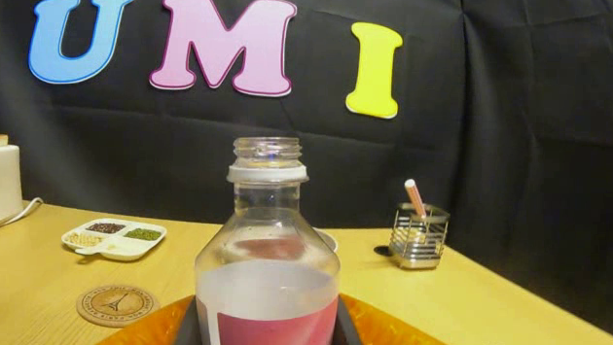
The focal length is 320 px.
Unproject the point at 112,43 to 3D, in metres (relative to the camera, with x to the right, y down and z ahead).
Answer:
(-0.484, -0.380, 0.639)

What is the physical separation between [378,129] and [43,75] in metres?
0.930

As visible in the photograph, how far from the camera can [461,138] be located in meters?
0.888

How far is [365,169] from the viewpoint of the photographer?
32.28 inches

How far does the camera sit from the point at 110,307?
23.6cm

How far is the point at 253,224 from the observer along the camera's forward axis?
0.115 metres

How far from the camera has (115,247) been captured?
370 mm

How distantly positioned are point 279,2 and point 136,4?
0.384 metres

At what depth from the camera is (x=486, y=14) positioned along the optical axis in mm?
789

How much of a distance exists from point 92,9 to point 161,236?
73.4 centimetres

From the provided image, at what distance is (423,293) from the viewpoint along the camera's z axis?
382 millimetres

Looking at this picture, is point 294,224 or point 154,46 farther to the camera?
point 154,46

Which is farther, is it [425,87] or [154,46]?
[425,87]

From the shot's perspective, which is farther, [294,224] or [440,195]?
[440,195]

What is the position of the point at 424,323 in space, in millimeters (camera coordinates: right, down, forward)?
(137, 193, 304)

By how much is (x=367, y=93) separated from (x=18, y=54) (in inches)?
39.88

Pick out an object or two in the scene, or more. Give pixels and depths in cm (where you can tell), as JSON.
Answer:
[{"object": "clear plastic bottle", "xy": [266, 271]}, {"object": "wooden table", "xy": [497, 310], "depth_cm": 31.5}, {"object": "round cork coaster", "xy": [116, 304], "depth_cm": 24.3}, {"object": "wire holder", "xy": [418, 237]}]

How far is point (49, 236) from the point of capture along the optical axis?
388 millimetres
